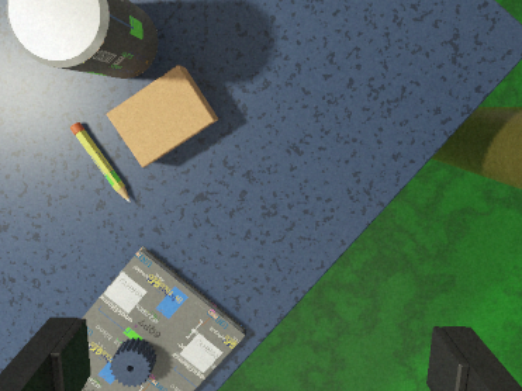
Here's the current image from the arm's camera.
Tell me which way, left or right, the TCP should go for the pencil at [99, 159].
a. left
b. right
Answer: a. left
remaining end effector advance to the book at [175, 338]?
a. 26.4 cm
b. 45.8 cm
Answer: a. 26.4 cm
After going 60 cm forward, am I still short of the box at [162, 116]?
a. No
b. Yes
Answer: a. No
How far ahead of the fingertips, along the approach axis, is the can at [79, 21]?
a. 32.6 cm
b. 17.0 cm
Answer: b. 17.0 cm
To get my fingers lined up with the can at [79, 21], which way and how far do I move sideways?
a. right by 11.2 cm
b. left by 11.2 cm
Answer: b. left by 11.2 cm
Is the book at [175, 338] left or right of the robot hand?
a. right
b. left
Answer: b. left
